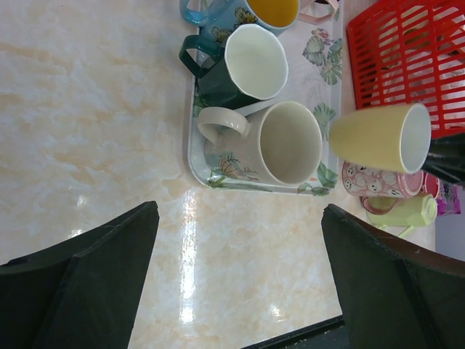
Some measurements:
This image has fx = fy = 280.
If the yellow mug seen at (x=388, y=137) and the cream mug seen at (x=273, y=147) swapped places, which one would move leftward in the picture, the yellow mug seen at (x=388, y=137) or the cream mug seen at (x=273, y=147)?
=> The yellow mug
Going to the cream mug seen at (x=273, y=147) after the green handle, would the gripper head right or left?
=> Right
If the picture loses rows of pixels from its top, does the green handle outlast the yellow mug seen at (x=388, y=137)?
=> No
If a robot that mixes up left and right were told to grab the one on the left in this view, which of the yellow mug seen at (x=388, y=137) or the green handle would it grab?
=> The yellow mug
In OpenGL-style texture coordinates with v = 0 at the bottom of the image, which has the greater v, the green handle or the yellow mug seen at (x=388, y=137)?
=> The green handle
